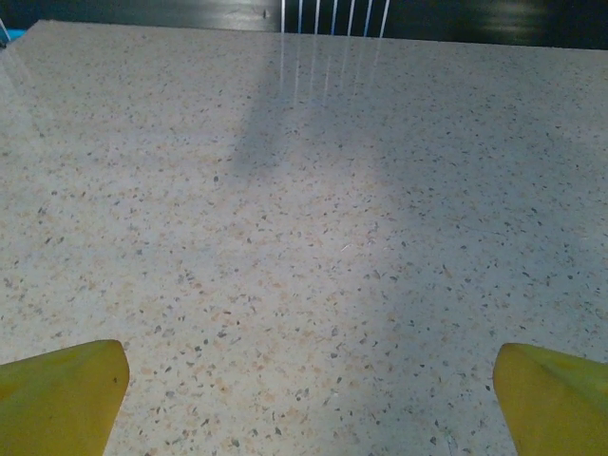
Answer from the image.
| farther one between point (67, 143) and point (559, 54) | Point (559, 54). |
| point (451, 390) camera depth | 163 millimeters. |
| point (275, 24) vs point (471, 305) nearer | Point (471, 305). |
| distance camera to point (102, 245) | 206 millimeters. |
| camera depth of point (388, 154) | 274 millimeters. |
